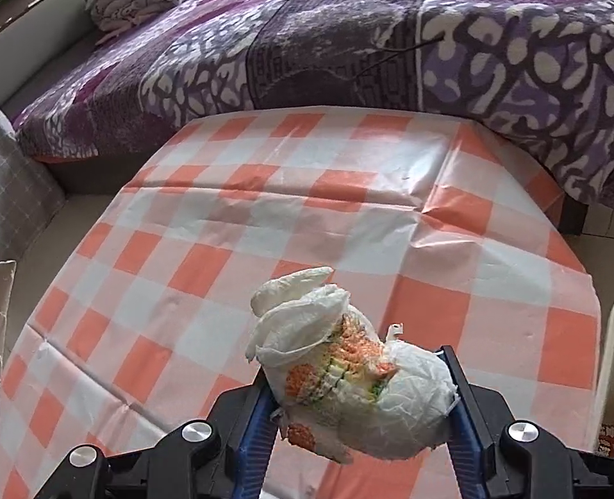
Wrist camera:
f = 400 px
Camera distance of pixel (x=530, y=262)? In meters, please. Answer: Close to 0.270 m.
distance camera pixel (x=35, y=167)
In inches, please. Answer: About 46.6 in.
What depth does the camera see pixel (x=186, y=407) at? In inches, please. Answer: I'd say 11.4 in.
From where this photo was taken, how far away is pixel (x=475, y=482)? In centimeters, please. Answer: About 6.1 cm.
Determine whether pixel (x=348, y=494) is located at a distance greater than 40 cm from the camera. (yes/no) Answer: no
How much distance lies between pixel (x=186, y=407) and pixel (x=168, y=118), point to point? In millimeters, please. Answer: I get 577 mm.
